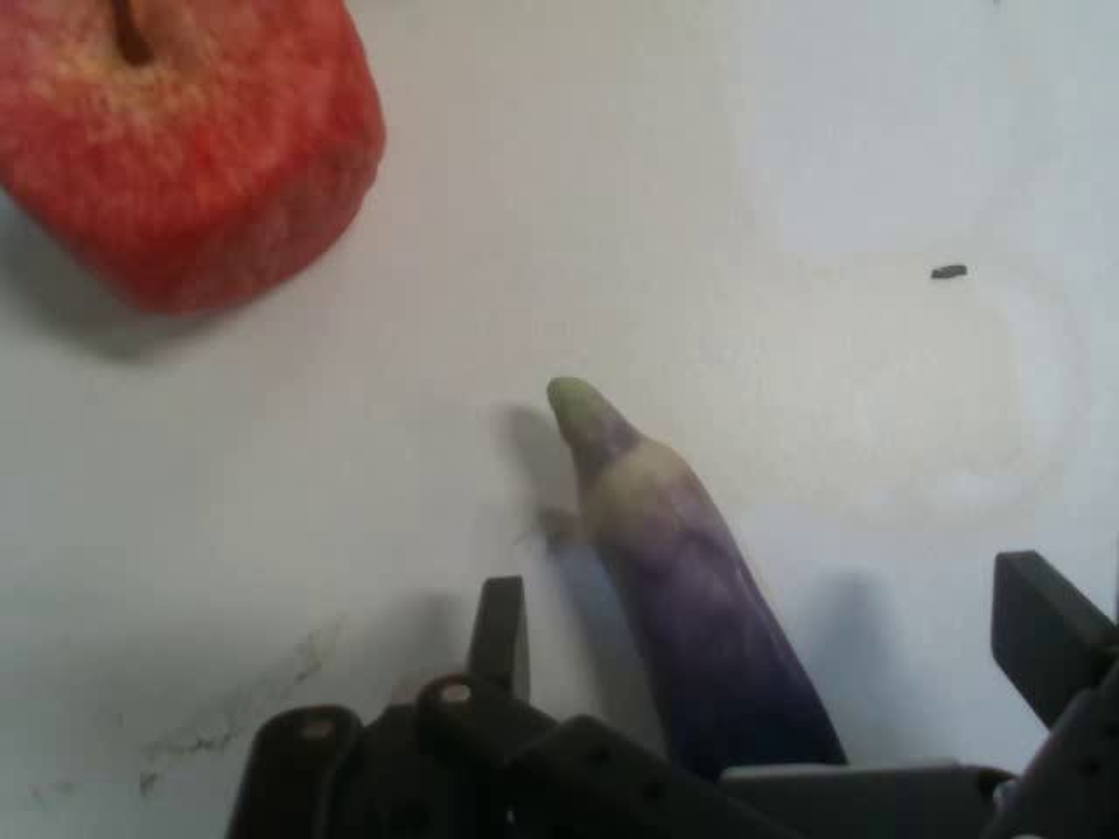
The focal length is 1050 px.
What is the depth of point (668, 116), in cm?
23.7
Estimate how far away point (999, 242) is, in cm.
24.0
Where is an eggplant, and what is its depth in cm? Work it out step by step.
Location: (736, 700)
Edges: (624, 609), (738, 551)
Span in pixels = sqrt((738 - 624)^2 + (609 - 551)^2) = 128 px
True span ≈ 2.4 cm
Depth = focal length * true span / span in pixels = 1050 * 2.4 / 128 = 19.7 cm
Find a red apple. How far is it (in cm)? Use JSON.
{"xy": [193, 140], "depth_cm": 16.6}
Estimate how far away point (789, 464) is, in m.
0.231
